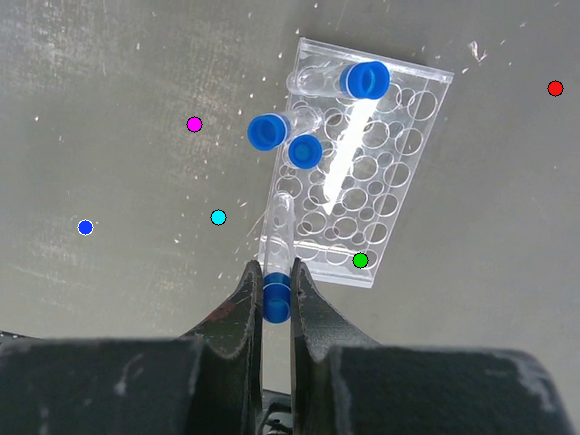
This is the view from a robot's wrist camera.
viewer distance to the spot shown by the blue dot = 9.7 inches
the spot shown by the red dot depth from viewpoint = 8.1 inches
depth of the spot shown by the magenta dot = 8.4 inches
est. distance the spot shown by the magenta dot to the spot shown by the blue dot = 4.3 inches
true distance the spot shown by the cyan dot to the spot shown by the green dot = 4.2 inches
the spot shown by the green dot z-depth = 10.3 inches
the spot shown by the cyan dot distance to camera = 9.6 inches
